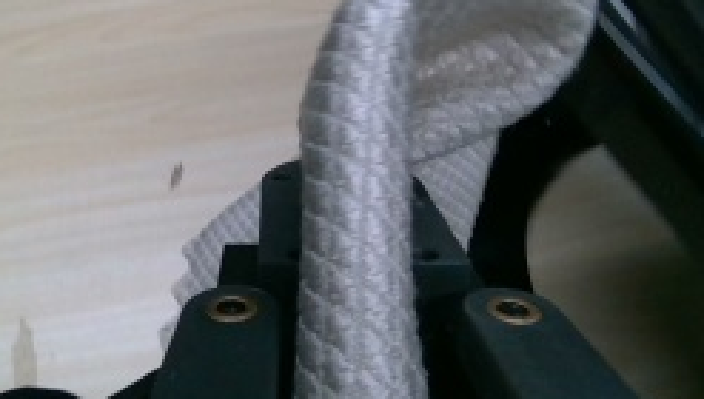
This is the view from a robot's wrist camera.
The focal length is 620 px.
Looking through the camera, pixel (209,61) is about 0.361 m away.
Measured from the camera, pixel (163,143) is 0.327 m away.
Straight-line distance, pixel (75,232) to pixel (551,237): 0.242 m.
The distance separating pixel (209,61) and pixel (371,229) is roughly 0.309 m.
